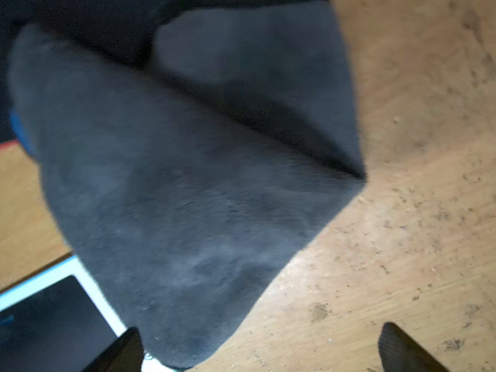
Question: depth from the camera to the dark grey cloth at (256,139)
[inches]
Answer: 5.1 in

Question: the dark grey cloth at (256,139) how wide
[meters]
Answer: 0.189 m

